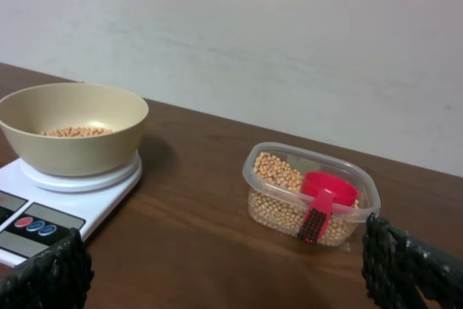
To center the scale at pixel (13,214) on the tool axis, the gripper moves 21.1cm left and 10.3cm down.
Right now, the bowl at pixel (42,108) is 37.2cm from the gripper tips.
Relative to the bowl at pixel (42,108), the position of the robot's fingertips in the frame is lower.
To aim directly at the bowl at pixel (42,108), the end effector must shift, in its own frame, down.
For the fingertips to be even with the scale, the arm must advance 15.8cm.
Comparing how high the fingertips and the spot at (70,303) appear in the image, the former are higher.
